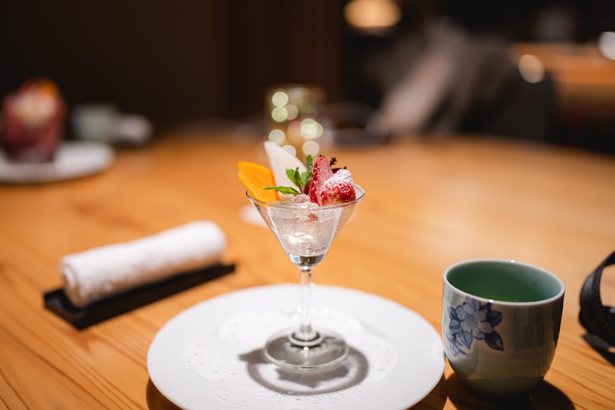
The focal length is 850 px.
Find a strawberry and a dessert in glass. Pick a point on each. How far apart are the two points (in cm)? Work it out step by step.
Strawberry: at (319, 178), depth: about 55.5 cm
Dessert in glass: at (303, 241), depth: about 57.0 cm
Gap in the image plane: about 4.4 cm
Depth gap = 57.0 - 55.5 = 1.5 cm
Straight-line distance = sqrt(gap in the image plane^2 + depth gap^2) = sqrt(4.4^2 + 1.5^2) = 4.6 cm
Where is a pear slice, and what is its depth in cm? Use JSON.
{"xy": [281, 165], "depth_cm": 58.4}
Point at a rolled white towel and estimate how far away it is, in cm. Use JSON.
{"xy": [139, 261], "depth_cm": 67.2}
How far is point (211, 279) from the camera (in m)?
0.716
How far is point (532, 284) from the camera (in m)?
0.559
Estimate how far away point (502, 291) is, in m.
0.570
